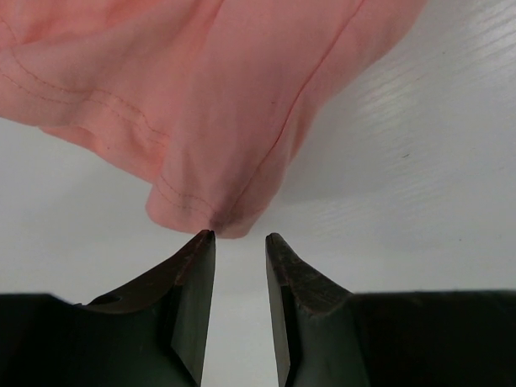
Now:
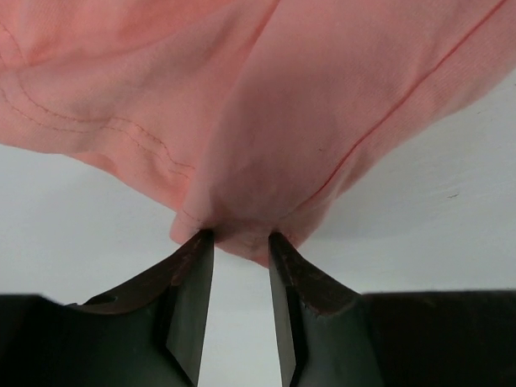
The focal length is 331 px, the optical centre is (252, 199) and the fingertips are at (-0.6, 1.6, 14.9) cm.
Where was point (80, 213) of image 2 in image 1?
[70, 200]
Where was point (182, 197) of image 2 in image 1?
[158, 167]
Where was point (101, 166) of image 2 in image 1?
[80, 143]
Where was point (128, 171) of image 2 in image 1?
[107, 143]
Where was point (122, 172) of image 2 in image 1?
[101, 145]
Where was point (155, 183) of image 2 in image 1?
[133, 154]
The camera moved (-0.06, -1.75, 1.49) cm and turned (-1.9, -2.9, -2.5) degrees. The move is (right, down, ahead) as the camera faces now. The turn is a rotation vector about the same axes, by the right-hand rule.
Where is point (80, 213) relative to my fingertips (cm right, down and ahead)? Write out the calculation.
In image 1: (70, 200)
Lens distortion: small
Corrected for the turn = (70, 200) rotated by (1.9, 2.9, 2.5) degrees = (91, 182)
Shift in y = 182 − 213 = -31 px
Pixels from centre = 182 − 199 = -17 px
Depth = (focal length × move down − pixels from centre × move ahead) / shift = (331 × (-1.75) − (-17) × 1.49) / (-31) = (-579.25 − (-25.33)) / (-31) = -553.92 / (-31) = 17.9 cm
Right of the camera = (x − centre x) × depth / focal length = (80 − 252) × 17.9 / 331 = -9.3 cm
Down from the camera = (y − centre y) × depth / focal length = (213 − 199) × 17.9 / 331 = 0.8 cm
From the fingertips = (right, down, depth) − fingertips = (-9.3, 0.8, 17.9) − (-0.6, 1.6, 14.9) = (-8.7, -0.8, 3.0) cm
Between the fingers? no
